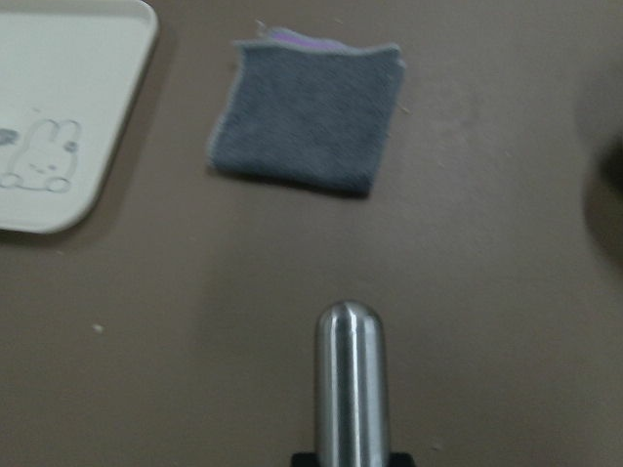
Please report the distance between the lens and the point at (38,237). Measure in cm. Number only.
32.4
How far away does the point at (108,106) sit from the point where this was shot in cm? Number only.
35.9
Which is nearer to the camera, would you say: the point at (344,429) or the point at (350,93)?
point at (344,429)
